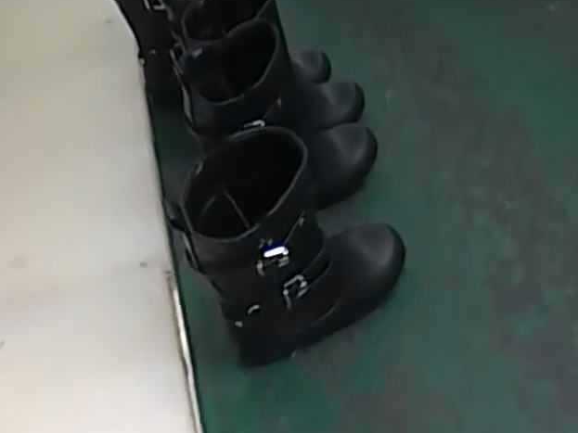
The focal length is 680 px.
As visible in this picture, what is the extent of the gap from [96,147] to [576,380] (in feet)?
1.894

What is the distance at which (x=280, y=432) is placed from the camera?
48.7cm

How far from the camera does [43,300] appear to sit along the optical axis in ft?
1.755

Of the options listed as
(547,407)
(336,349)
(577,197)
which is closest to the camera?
(547,407)

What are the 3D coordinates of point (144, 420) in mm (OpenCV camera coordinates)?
(-97, 136, 456)

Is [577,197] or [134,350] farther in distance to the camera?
[577,197]

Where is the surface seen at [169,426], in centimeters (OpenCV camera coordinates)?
(-7.9, 14.0, 45.2)

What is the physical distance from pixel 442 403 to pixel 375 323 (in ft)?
0.271

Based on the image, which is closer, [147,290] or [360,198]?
[147,290]

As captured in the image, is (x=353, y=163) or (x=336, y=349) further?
(x=353, y=163)

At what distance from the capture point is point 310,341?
53.2 centimetres

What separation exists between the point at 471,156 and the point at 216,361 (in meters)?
0.318

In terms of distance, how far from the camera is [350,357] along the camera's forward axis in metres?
0.530

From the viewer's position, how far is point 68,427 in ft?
1.498

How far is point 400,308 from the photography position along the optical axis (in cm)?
56.0

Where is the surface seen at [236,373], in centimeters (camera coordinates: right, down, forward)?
(-4.1, 12.1, 52.5)

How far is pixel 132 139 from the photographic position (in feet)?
2.422

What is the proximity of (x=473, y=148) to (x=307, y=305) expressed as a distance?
271 mm

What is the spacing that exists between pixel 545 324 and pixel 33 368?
0.388 metres

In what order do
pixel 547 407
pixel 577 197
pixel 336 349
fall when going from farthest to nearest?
pixel 577 197 → pixel 336 349 → pixel 547 407

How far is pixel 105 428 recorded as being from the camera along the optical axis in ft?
1.492

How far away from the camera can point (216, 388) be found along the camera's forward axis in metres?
0.510

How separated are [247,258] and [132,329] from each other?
147 millimetres
